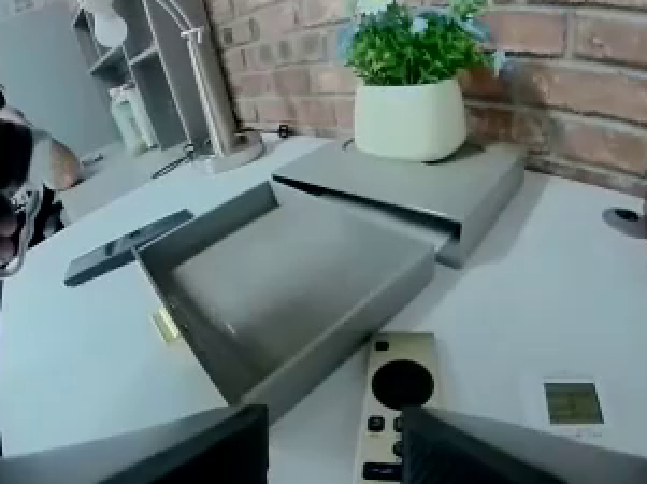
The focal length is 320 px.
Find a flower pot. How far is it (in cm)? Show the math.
Position in the image: (409, 117)
Opposite edges: (408, 86), (411, 160)
Size in pixels = √((411 − 408)² + (160 − 86)²) = 74 px
Physical size ≈ 7.4 cm
Distance from the camera = focal length × physical size ÷ size in pixels = 320 × 7.4 ÷ 74 = 32.0 cm
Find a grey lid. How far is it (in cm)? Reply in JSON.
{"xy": [458, 190], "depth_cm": 27.4}
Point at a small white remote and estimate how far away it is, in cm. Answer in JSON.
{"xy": [570, 405], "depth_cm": 13.9}
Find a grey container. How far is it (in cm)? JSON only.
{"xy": [278, 276], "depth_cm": 29.2}
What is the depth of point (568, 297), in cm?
21.6
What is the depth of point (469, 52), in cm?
26.6
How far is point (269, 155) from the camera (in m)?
0.589
